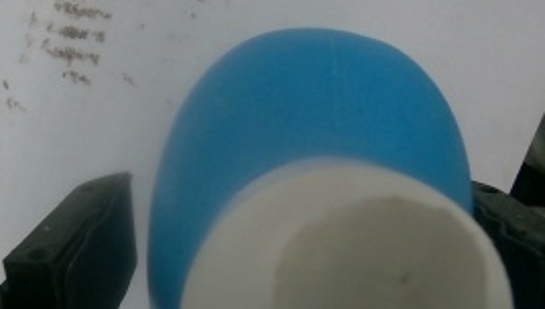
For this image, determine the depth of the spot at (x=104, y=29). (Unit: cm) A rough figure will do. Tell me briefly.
The z-distance from the camera to the spot at (x=104, y=29) is 22 centimeters.
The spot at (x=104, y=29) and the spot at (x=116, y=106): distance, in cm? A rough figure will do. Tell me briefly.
Taking depth into account, the spot at (x=104, y=29) and the spot at (x=116, y=106) are 4 centimeters apart.
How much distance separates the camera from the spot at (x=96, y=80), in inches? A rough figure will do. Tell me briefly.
In this image, the depth of the spot at (x=96, y=80) is roughly 9 inches.
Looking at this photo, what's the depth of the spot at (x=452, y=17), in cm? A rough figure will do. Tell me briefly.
Looking through the camera, the spot at (x=452, y=17) is about 23 centimeters away.
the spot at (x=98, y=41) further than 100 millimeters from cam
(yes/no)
Yes.
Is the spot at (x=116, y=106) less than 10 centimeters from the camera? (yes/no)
No.
